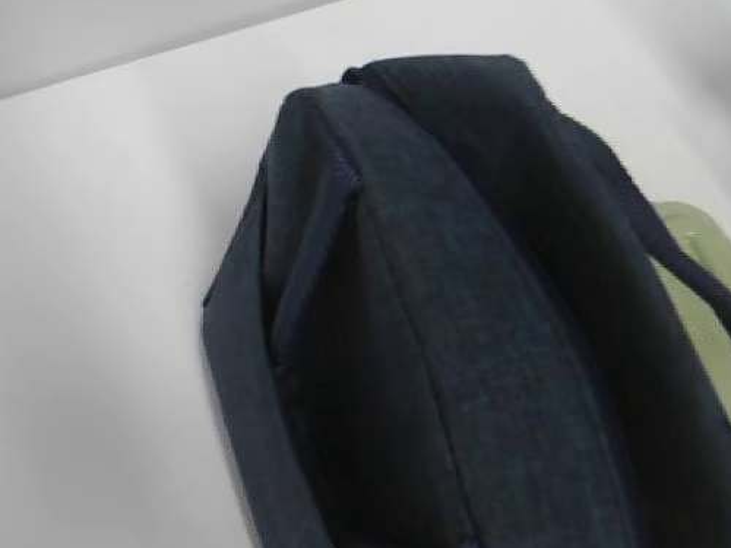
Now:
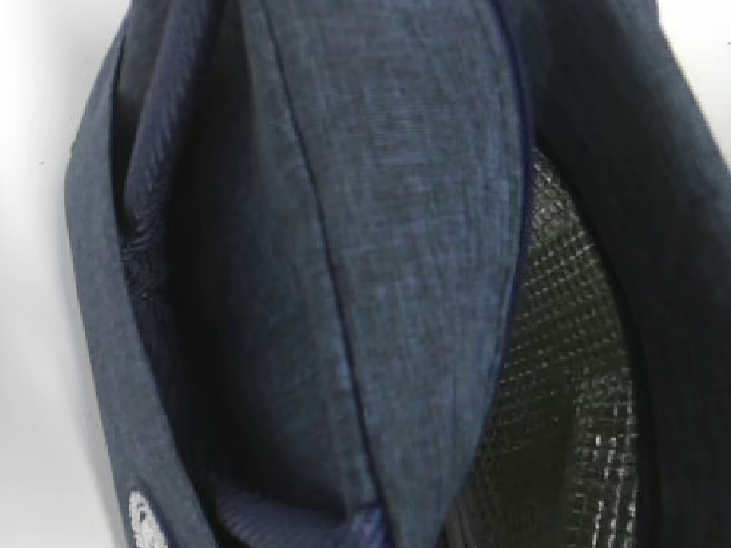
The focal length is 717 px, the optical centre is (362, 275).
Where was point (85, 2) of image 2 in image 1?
[221, 151]
